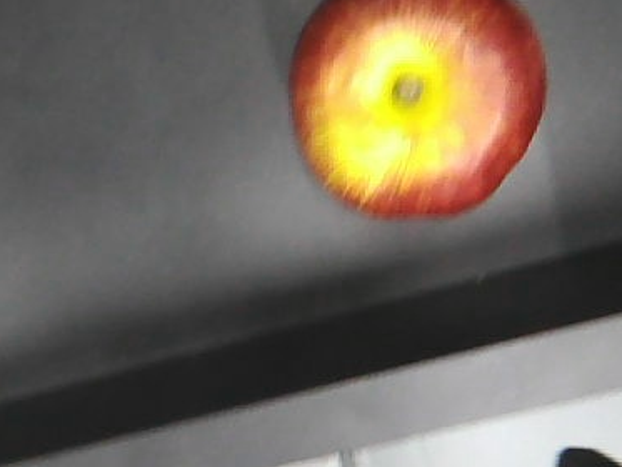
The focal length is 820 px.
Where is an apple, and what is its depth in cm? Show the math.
Pixel: (419, 82)
Endpoints: (317, 11), (512, 167)
Size in the image = √((512 - 317)² + (167 - 11)²) = 250 px
Physical size ≈ 6.7 cm
Distance = focal length × physical size / size in the image = 820 × 6.7 / 250 = 22.0 cm
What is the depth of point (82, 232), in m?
0.303
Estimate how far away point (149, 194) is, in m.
0.297
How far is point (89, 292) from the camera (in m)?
0.312
